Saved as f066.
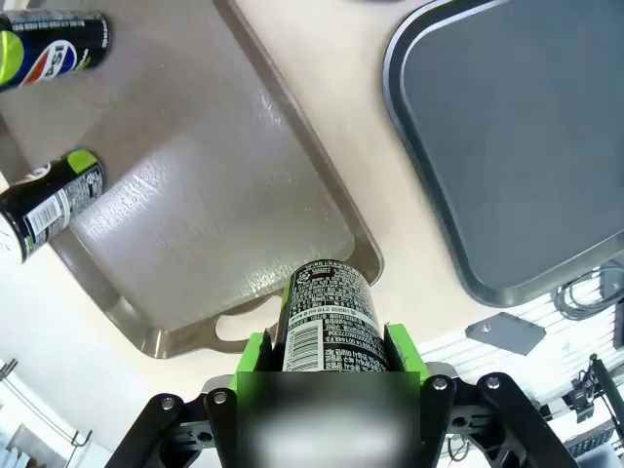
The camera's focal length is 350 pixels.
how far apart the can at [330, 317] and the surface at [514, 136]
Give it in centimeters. About 20.0 centimeters
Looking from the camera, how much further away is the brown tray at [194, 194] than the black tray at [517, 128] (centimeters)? About 5.2 centimeters
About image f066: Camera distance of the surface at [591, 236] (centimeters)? About 26.0 centimeters
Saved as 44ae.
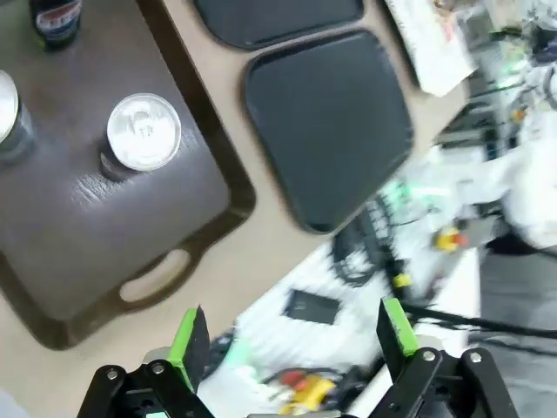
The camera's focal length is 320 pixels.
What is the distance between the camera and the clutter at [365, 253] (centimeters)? About 74.9 centimeters
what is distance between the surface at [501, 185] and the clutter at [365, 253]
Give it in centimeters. About 43.7 centimeters
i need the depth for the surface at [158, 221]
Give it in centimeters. About 31.7 centimeters
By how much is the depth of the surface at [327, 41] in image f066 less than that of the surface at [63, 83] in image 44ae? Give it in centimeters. 3.4 centimeters
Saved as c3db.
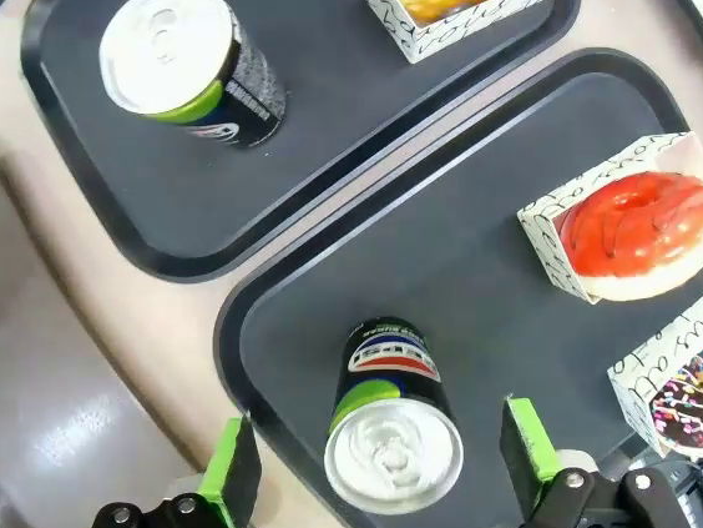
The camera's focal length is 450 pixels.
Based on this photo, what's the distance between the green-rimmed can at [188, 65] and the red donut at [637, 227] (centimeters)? About 19.6 centimeters
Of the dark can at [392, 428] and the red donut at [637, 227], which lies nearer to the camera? The dark can
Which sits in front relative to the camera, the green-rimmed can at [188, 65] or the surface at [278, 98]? The green-rimmed can at [188, 65]
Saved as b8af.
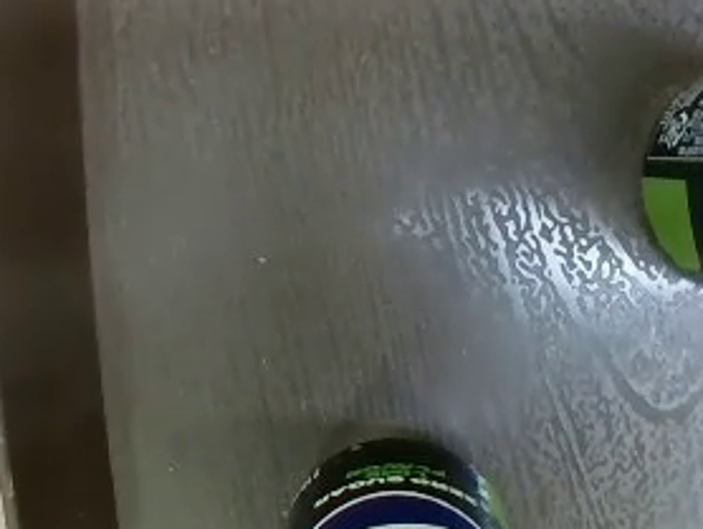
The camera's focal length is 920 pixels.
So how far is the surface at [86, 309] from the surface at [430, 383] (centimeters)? About 8.2 centimeters
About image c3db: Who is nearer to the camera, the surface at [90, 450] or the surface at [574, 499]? The surface at [574, 499]
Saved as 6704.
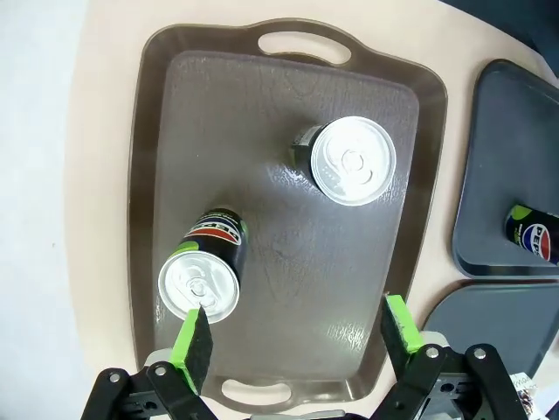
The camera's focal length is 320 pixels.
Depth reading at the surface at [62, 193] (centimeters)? About 28.4 centimeters
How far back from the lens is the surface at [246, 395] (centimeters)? About 35.0 centimeters
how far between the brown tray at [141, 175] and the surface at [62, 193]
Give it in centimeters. About 10.7 centimeters
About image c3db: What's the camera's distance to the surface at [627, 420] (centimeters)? About 26.5 centimeters
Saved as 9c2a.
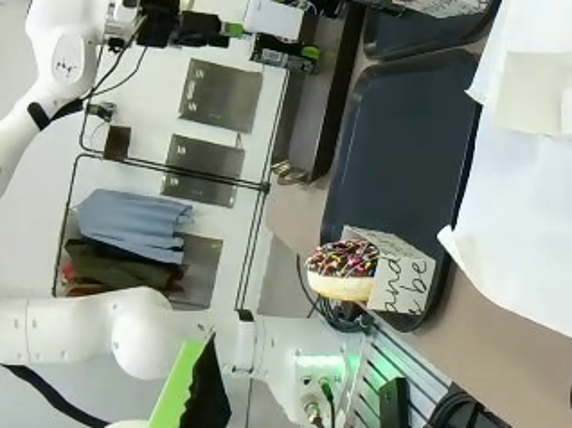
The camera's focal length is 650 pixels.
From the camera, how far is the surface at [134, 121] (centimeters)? About 369.0 centimeters
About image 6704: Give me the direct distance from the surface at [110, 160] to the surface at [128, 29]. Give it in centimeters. About 13.3 centimeters
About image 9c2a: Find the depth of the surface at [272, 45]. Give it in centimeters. About 100.7 centimeters
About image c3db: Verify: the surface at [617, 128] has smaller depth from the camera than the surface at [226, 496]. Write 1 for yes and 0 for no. 0
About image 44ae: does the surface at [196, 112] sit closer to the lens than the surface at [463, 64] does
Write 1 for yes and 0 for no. 1
